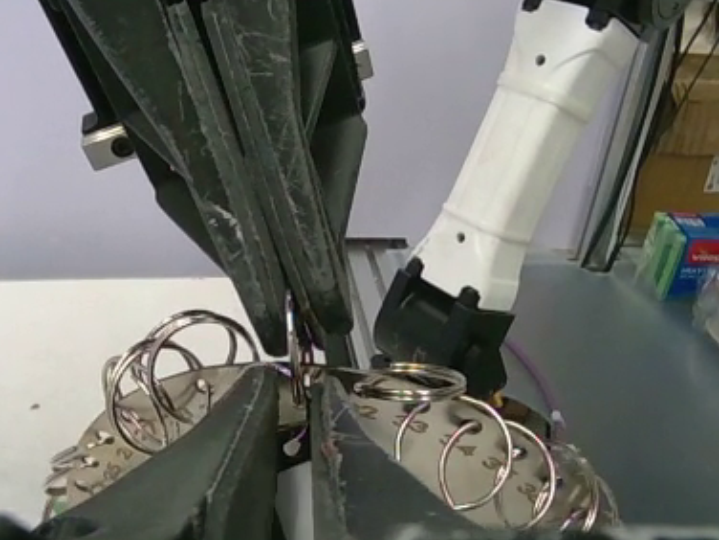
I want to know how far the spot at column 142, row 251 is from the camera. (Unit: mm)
About 810 mm from the camera.

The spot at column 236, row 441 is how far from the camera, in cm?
It's about 10.2 cm away.

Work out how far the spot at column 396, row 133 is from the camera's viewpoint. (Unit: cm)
I'd estimate 78.9 cm.

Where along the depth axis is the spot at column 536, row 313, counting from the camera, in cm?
Around 76.6 cm.

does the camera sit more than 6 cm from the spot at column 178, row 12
Yes.

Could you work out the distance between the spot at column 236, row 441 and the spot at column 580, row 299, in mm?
About 734 mm, straight-line.

